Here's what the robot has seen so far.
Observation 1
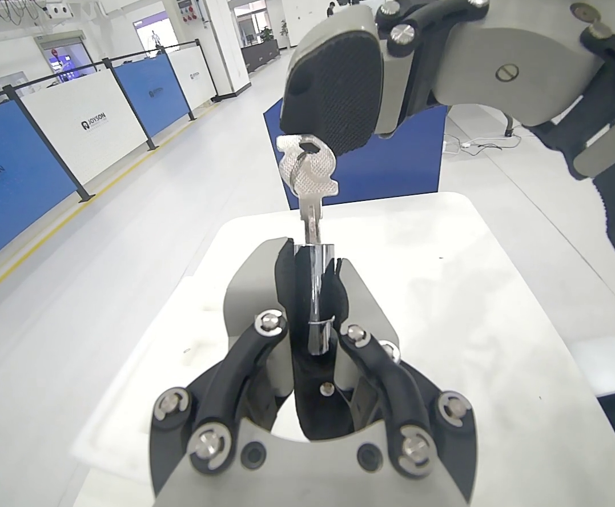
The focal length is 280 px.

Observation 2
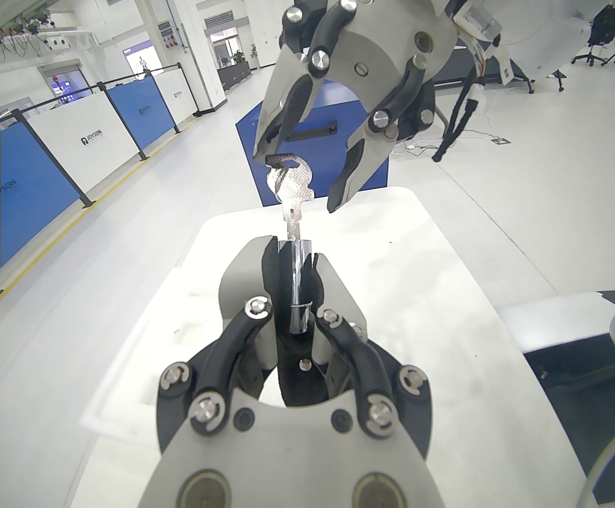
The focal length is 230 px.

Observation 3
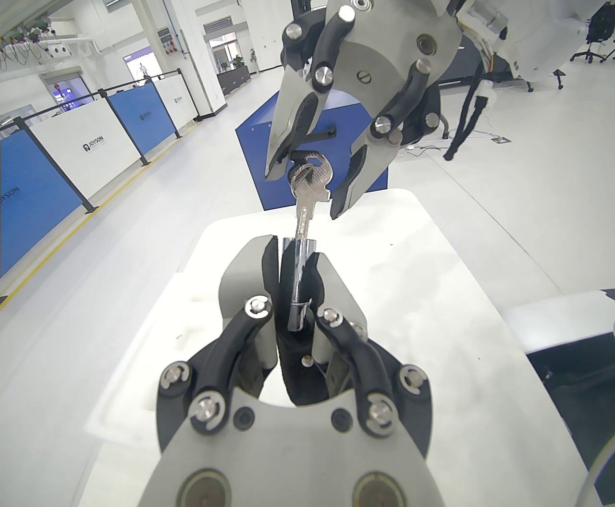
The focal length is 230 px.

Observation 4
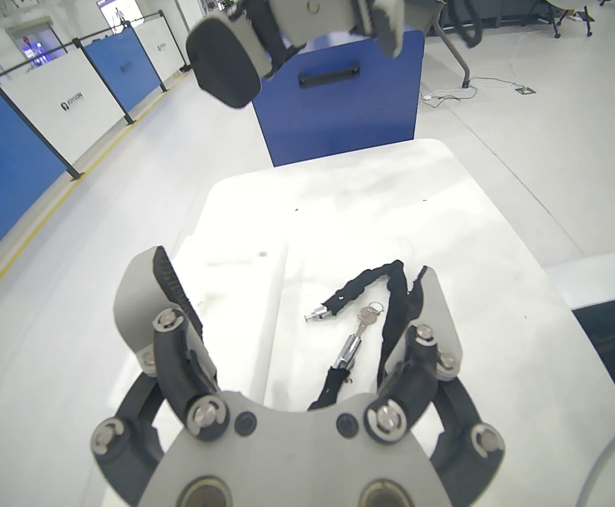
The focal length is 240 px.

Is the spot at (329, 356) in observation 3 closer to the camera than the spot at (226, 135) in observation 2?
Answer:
yes
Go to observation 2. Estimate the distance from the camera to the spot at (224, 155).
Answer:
9.7 feet
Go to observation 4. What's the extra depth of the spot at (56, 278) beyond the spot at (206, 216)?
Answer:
3.0 feet
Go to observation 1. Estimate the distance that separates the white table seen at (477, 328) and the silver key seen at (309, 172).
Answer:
1.2 feet
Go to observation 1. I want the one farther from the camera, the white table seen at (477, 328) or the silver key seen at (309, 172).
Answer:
the white table
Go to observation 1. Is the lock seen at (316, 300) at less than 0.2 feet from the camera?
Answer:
no
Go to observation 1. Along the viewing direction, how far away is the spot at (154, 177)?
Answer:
9.8 feet
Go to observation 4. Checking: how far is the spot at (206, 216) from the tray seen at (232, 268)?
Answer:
0.7 feet
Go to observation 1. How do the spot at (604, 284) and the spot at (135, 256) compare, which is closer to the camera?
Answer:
the spot at (604, 284)
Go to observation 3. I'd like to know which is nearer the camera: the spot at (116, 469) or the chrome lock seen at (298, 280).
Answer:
the chrome lock seen at (298, 280)
